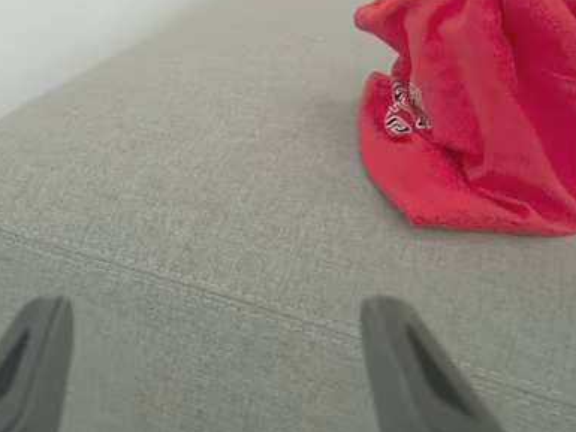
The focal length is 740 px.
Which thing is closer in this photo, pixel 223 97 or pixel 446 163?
pixel 446 163

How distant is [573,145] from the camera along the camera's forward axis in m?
0.363

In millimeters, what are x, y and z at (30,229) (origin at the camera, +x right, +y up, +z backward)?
(-134, -7, -371)

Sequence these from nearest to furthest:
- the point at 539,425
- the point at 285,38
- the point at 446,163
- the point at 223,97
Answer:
the point at 539,425
the point at 446,163
the point at 223,97
the point at 285,38

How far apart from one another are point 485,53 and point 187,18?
1.179ft

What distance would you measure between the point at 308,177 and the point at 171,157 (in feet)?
0.253

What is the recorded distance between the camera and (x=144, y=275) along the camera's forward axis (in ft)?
1.163

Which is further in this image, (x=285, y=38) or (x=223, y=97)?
(x=285, y=38)

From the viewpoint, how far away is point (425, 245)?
0.360m

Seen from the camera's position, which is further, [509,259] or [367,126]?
[367,126]

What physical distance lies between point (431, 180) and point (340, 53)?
0.206m

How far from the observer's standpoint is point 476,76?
351 millimetres

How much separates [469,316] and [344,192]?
0.303ft

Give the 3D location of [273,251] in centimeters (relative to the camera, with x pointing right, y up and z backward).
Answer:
(-0.8, -1.7, -35.6)

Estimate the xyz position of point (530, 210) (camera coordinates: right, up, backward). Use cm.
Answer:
(11.7, 0.3, -36.6)

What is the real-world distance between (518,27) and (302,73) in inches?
7.56

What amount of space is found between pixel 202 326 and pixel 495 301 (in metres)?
0.135

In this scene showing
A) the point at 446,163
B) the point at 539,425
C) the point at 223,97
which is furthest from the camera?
the point at 223,97

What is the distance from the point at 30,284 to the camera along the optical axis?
366 millimetres

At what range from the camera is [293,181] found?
1.281 feet

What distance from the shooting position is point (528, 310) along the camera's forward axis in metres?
0.338

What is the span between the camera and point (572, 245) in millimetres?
368

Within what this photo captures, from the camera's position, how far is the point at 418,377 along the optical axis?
0.086m
